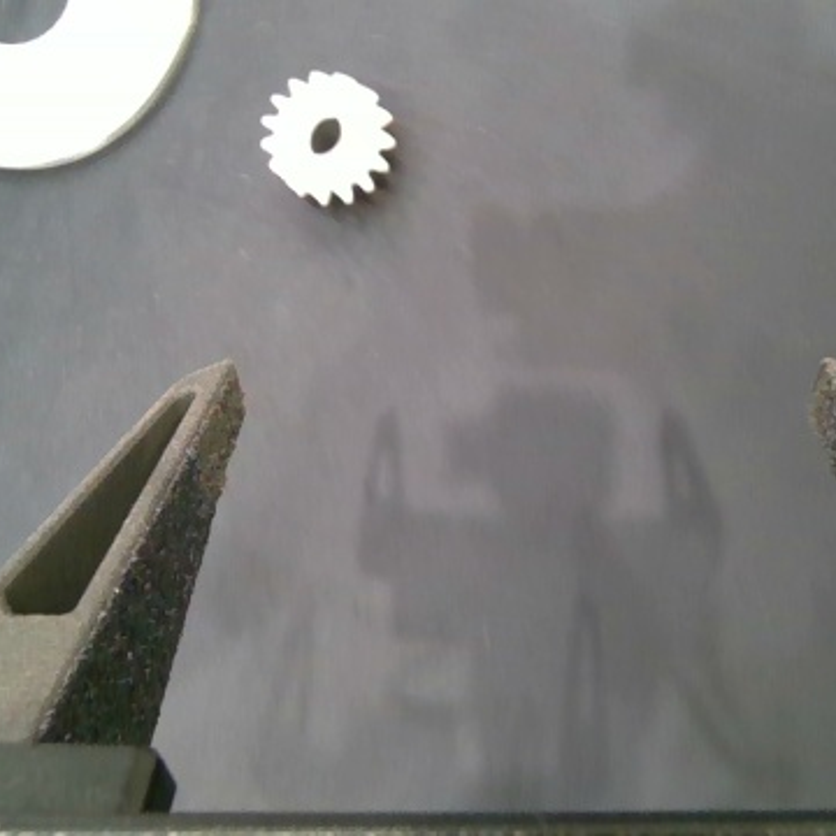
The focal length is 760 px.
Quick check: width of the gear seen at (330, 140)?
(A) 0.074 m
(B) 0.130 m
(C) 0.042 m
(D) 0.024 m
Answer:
C
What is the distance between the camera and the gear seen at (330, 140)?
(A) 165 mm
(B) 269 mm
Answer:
B
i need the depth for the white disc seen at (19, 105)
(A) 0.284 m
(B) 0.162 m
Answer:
A
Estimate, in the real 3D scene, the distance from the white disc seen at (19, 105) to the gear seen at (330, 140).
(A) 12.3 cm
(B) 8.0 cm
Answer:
A
